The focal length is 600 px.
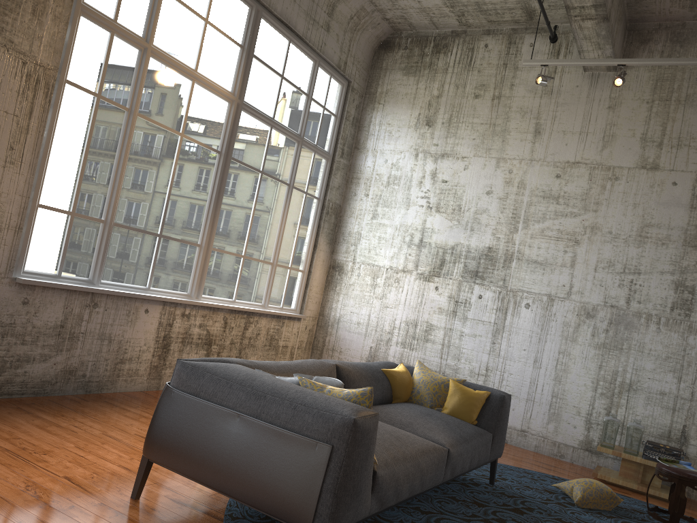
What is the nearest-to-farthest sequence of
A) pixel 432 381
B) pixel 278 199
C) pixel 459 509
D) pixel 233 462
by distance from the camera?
pixel 233 462, pixel 459 509, pixel 432 381, pixel 278 199

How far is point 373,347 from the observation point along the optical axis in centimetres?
833

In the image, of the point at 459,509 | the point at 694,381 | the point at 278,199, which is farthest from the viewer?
the point at 278,199

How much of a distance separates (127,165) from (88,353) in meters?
1.75

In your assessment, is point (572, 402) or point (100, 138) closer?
point (100, 138)

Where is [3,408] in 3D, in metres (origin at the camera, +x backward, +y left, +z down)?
(-4.56, 2.61, 0.96)

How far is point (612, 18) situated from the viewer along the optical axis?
6.33 meters

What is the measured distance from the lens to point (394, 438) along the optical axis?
372 cm

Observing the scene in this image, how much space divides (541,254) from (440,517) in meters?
4.20

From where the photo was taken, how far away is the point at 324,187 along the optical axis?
8448 millimetres

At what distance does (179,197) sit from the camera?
20.3 feet

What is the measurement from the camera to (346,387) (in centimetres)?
456

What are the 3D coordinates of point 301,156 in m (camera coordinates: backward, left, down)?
(-7.92, 0.61, -1.64)

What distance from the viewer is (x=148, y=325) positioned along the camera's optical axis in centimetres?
602

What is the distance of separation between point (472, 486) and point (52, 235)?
13.5 ft

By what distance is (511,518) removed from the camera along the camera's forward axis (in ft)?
14.6

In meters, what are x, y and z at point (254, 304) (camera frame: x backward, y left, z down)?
(-7.55, 1.18, 0.30)

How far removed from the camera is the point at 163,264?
6.14 m

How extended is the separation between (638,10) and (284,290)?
542 centimetres

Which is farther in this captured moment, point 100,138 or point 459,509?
point 100,138

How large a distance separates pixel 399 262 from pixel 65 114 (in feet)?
15.3

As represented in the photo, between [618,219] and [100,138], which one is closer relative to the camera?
[100,138]

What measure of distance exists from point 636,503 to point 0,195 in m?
6.09
